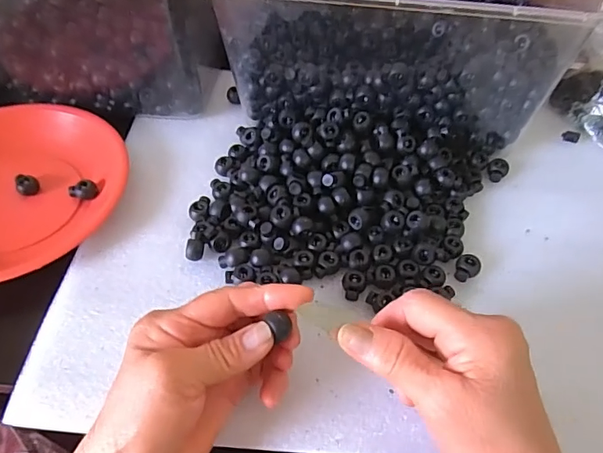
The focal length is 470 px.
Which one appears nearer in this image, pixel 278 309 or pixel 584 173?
pixel 278 309

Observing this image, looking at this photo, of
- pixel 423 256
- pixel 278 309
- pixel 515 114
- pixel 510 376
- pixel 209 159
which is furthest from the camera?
pixel 209 159

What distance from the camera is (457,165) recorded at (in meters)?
0.416

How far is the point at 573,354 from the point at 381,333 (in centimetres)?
17.4

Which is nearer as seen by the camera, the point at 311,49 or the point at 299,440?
the point at 299,440

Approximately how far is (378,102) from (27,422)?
0.346m

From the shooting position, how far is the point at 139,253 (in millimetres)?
369

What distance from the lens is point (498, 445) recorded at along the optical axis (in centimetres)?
21.0

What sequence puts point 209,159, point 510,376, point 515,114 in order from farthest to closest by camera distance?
point 209,159, point 515,114, point 510,376

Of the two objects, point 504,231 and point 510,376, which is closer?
point 510,376

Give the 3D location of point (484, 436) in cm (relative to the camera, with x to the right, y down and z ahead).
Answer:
(8.3, 9.5, 21.1)

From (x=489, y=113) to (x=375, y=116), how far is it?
0.309 ft

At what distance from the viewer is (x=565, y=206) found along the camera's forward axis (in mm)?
401

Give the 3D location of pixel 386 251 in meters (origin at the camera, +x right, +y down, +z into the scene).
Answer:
(0.065, 0.019, 0.358)

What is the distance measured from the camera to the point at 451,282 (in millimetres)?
351

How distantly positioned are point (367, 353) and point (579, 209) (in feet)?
0.866

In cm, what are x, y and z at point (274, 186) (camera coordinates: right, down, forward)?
(-2.1, -3.2, 37.9)

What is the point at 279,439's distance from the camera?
285 millimetres

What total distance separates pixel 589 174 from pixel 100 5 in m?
0.481

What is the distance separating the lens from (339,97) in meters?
0.412

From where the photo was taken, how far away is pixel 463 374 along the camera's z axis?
0.738ft

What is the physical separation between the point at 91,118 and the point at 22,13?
15.7cm

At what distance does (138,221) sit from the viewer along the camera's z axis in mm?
390
